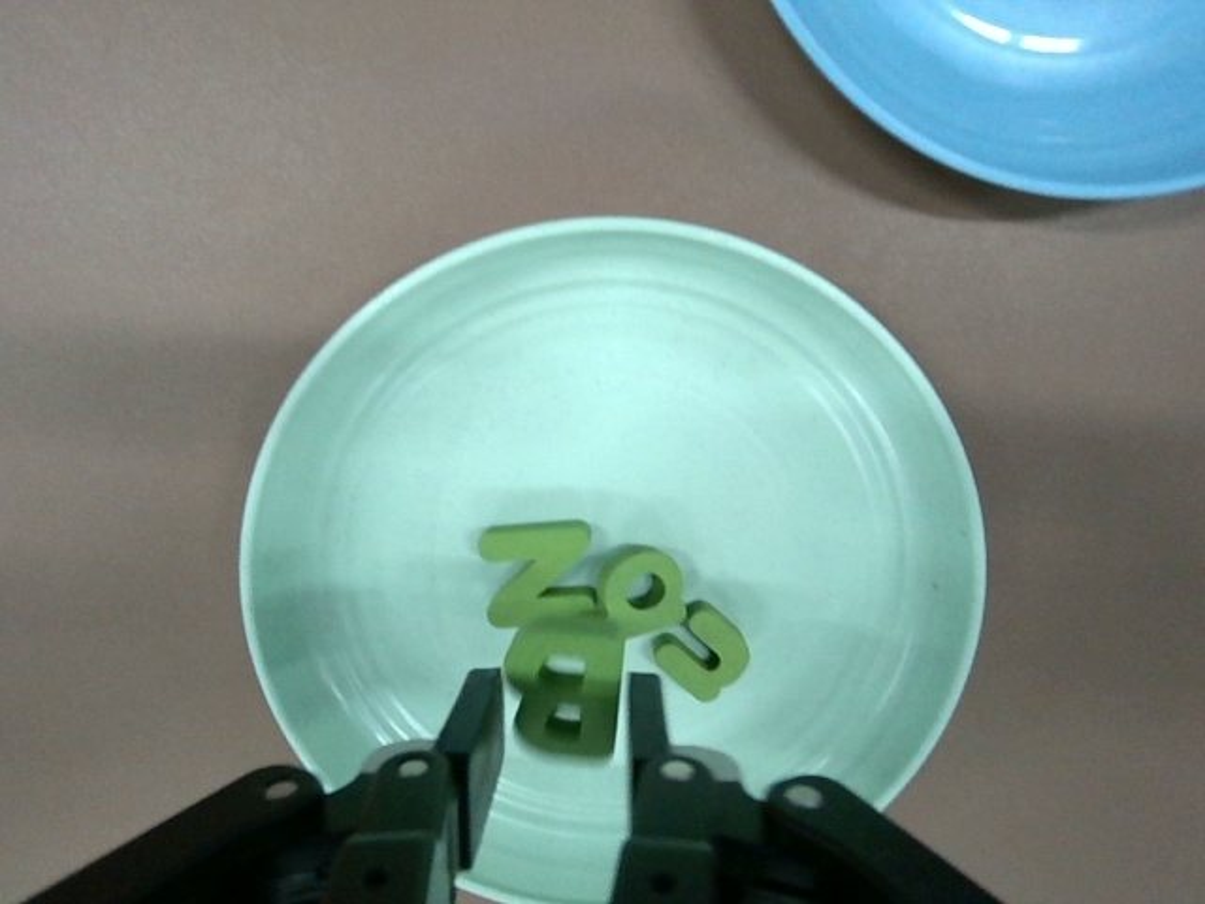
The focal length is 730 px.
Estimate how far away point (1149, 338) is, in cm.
20.2
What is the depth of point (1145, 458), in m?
0.209
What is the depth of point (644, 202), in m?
0.195
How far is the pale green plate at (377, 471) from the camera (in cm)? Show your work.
Actual span: about 19.4 cm
Opposite edges: (254, 667), (956, 434)
Apparent span = sqrt((956 - 254)^2 + (667 - 434)^2) = 740 px
Distance = focal length * actual span / apparent span = 730 * 19.4 / 740 = 19.1 cm
